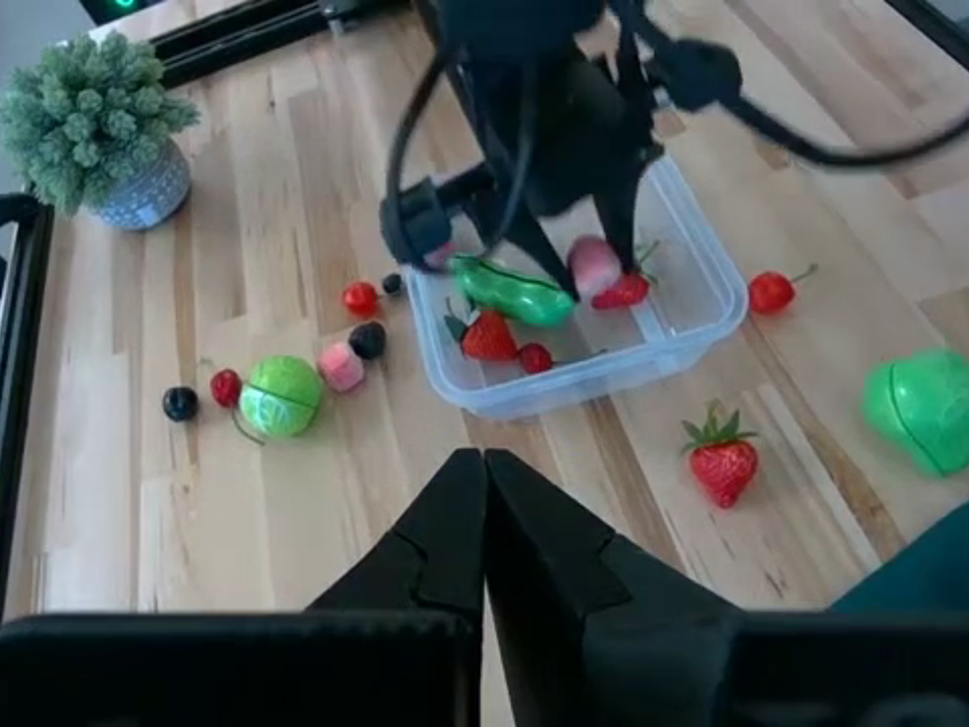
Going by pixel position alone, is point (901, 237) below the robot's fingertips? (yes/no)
No
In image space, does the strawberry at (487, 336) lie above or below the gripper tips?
Above
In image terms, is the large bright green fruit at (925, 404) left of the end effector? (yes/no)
No
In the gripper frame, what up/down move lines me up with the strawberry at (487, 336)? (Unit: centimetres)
6.6 centimetres down
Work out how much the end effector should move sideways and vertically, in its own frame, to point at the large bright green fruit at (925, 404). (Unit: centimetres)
21.8 centimetres to the right, then 6.3 centimetres down
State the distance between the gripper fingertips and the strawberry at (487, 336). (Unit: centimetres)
30.9 centimetres
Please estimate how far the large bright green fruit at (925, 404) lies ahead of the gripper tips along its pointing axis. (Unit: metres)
0.182 metres
